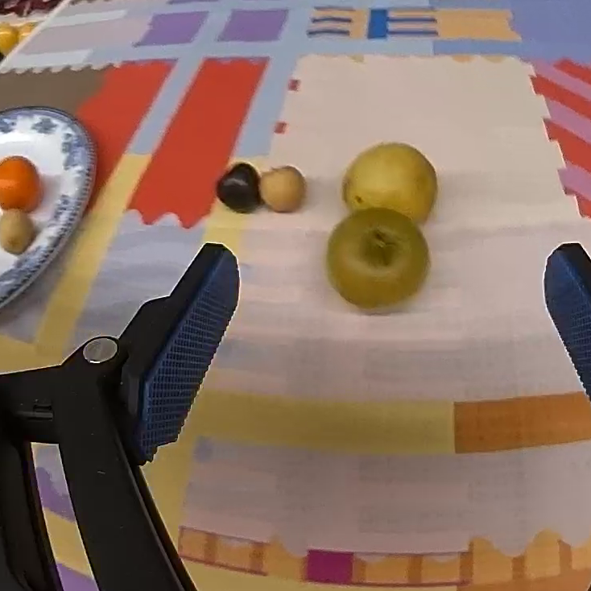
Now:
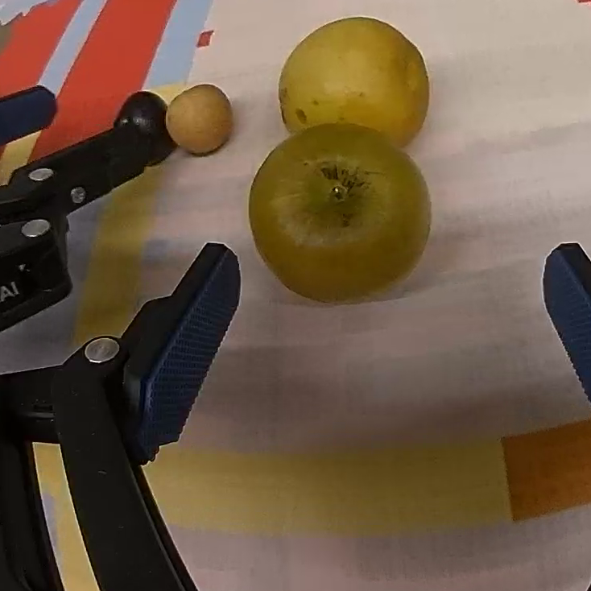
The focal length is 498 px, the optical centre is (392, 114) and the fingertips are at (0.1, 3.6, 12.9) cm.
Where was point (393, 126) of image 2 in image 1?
[414, 213]
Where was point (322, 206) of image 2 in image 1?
[371, 252]
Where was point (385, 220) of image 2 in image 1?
[405, 265]
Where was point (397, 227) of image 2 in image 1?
[411, 271]
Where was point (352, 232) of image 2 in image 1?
[387, 269]
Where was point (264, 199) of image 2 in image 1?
[337, 245]
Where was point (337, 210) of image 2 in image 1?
[380, 255]
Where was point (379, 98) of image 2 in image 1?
[408, 196]
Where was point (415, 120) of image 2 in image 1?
[426, 211]
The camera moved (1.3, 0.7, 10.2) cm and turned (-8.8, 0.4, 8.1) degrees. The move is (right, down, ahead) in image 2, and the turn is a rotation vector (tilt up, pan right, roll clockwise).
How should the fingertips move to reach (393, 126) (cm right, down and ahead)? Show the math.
In image 1: (414, 213)
Lens distortion: too large to triangulate
Depth by eye ≈ 15.0 cm
Right of the camera = (x - centre x) * depth / focal length = (393 - 392) * 15.0 / 498 = 0.0 cm
Down from the camera = (y - centre y) * depth / focal length = (126 - 114) * 15.0 / 498 = 0.4 cm
Offset = (right, down, depth) - fingertips = (0.0, 0.4, 15.0) - (0.1, 3.6, 12.9) = (-0.1, -3.2, 2.1) cm
Between the fingers? no
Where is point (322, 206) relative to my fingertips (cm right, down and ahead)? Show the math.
In image 1: (371, 252)
Lens distortion: small
Without the rotation = (371, 252) rotated by (8.8, -0.4, -8.1) degrees = (382, 174)
Shift in x = 382 - 322 = 60 px
Pixels from centre = 382 - 392 = -10 px
Depth = (focal length * move right - pixels from centre * move ahead) / shift = (498 * 1.3 - (-10) * 10.2) / 60 = (647.4 - (-102)) / 60 = 749.4 / 60 = 12.5 cm
Right of the camera = (x - centre x) * depth / focal length = (322 - 392) * 12.5 / 498 = -1.8 cm
Down from the camera = (y - centre y) * depth / focal length = (206 - 114) * 12.5 / 498 = 2.3 cm
Offset = (right, down, depth) - fingertips = (-1.8, 2.3, 12.5) - (0.1, 3.6, 12.9) = (-1.9, -1.3, -0.4) cm
Between the fingers? maybe
